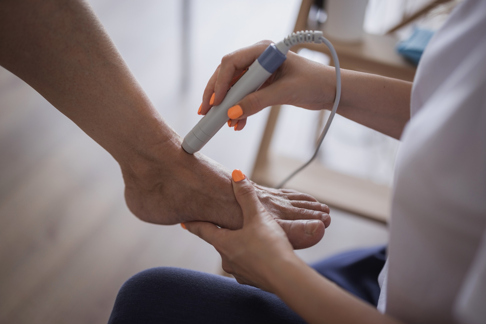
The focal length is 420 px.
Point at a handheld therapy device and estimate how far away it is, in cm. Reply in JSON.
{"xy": [253, 84], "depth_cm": 46.1}
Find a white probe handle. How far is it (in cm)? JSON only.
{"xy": [223, 108], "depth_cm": 47.9}
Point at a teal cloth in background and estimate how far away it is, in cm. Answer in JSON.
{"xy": [415, 45], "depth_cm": 66.0}
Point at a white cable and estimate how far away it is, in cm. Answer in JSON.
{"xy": [332, 112], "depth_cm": 50.4}
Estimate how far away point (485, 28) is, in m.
0.396
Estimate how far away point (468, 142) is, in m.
0.360
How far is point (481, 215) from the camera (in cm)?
34.6
